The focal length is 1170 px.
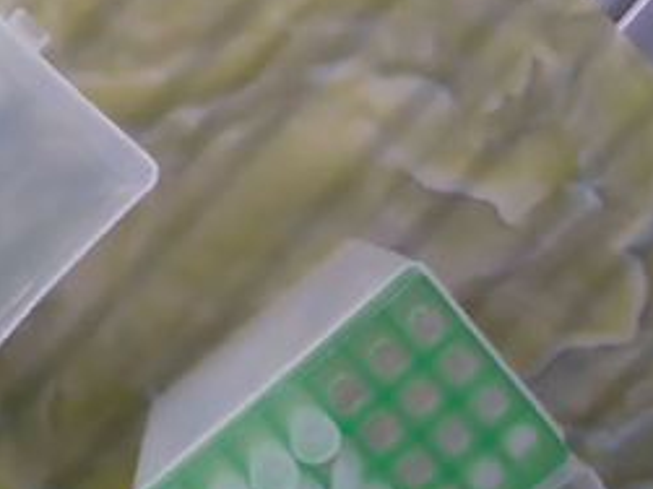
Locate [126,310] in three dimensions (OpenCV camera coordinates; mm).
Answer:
(-85, 28, 500)

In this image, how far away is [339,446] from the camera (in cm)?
37.3

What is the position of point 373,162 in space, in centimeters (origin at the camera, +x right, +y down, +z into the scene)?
(2.0, -3.5, 50.8)

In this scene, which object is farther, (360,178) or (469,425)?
(360,178)

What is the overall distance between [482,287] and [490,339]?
2.4cm

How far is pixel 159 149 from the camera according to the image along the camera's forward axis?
49.5cm

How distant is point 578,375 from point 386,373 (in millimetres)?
180

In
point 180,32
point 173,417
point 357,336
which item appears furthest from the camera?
point 180,32

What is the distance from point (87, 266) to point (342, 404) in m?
0.16

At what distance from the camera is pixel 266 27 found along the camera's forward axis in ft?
1.62

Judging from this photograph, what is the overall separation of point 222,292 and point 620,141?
189 millimetres

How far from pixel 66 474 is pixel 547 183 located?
0.24 metres

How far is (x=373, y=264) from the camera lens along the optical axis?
1.406 feet

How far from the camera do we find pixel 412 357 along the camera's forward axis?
0.38 metres

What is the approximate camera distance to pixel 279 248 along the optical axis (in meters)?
0.51

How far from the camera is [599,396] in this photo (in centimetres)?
53.4

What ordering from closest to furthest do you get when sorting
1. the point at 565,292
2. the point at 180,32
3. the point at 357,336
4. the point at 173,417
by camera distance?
1. the point at 357,336
2. the point at 173,417
3. the point at 180,32
4. the point at 565,292

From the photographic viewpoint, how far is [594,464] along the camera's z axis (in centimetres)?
53.8

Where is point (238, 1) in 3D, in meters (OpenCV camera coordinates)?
(-0.036, -0.101, 0.492)

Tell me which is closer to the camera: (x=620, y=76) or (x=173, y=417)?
(x=173, y=417)

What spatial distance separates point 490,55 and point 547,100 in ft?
0.11

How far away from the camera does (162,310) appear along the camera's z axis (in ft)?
1.65
